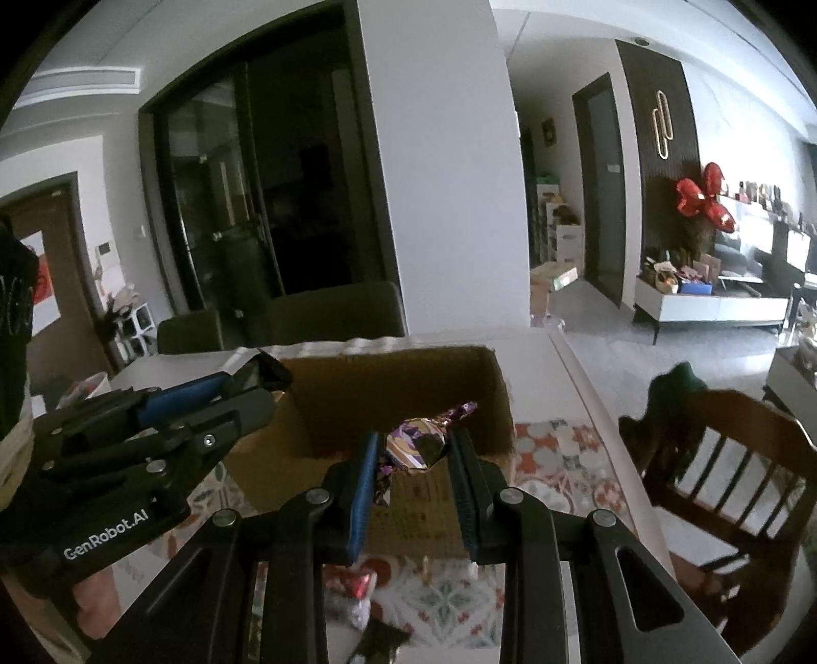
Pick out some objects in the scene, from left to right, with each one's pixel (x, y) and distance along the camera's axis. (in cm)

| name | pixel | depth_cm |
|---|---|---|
| dark dining chair | [200, 331] | 81.7 |
| brown cardboard box | [331, 403] | 34.6 |
| red wrapped candy | [359, 585] | 22.3 |
| dark dining chair | [367, 310] | 72.4 |
| brown cardboard box | [547, 278] | 173.0 |
| white storage drawer | [569, 242] | 298.9 |

